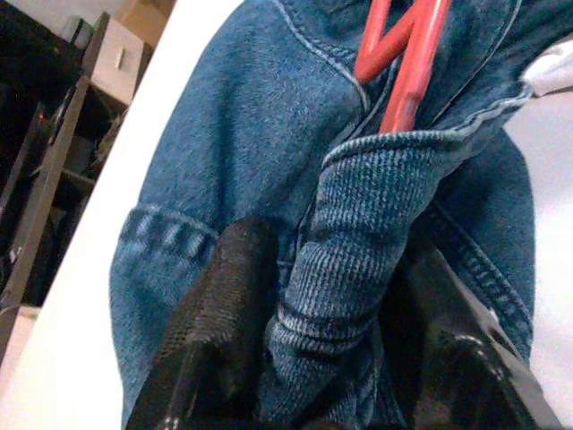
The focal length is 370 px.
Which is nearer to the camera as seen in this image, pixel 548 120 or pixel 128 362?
pixel 128 362

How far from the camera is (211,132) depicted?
0.106 metres

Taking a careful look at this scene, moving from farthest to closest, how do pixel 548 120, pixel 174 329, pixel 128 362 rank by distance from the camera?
1. pixel 548 120
2. pixel 128 362
3. pixel 174 329

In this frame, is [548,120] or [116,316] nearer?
[116,316]

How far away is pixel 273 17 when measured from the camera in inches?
4.55

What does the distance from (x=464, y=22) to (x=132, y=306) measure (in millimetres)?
107

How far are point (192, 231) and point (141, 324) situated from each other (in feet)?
0.092

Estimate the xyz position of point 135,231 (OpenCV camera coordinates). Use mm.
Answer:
(-43, 5, 104)

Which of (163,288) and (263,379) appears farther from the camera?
(163,288)

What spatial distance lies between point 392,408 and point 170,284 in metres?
0.063

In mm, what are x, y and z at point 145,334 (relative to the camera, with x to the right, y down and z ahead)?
(-38, 32, 96)

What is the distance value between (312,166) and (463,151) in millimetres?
46

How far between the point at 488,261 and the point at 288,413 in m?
0.088

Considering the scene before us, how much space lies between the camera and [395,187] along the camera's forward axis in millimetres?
57

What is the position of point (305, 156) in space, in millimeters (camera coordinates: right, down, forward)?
(5, -16, 102)

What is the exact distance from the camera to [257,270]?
2.72 inches

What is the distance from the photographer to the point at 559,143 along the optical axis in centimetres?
13.2

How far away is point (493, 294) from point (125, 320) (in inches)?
4.46

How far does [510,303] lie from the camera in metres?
0.119

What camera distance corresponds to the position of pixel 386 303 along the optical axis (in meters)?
0.070

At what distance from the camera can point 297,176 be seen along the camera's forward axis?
0.104 metres

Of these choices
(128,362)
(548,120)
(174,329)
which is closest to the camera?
(174,329)

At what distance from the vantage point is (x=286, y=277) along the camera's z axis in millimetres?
102
